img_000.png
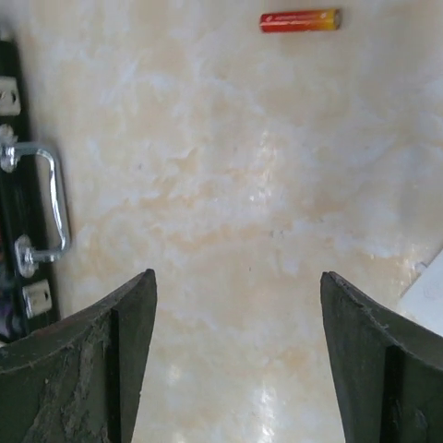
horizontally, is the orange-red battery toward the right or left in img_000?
Right.
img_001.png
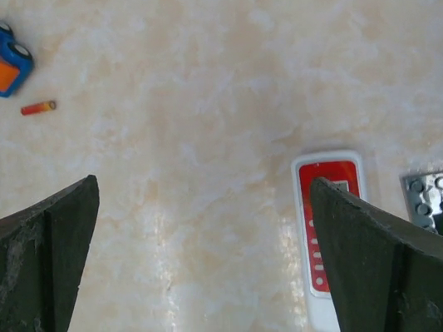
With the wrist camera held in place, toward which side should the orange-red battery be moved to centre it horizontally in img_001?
Right.
